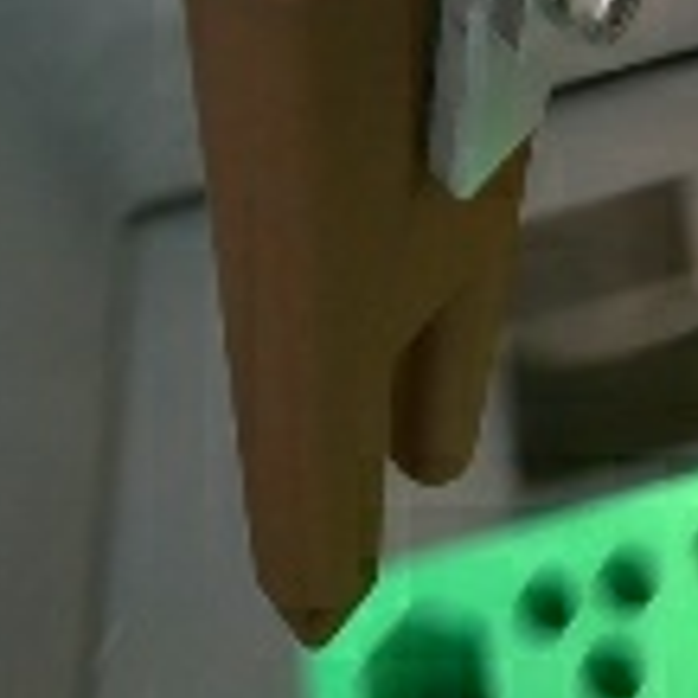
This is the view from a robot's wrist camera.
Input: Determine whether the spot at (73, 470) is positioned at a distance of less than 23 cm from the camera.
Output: No
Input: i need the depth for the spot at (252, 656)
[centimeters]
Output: Approx. 46.2 cm
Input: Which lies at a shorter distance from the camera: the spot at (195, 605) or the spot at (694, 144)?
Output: The spot at (195, 605)
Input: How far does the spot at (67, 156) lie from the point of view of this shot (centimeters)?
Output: Approx. 63.2 cm
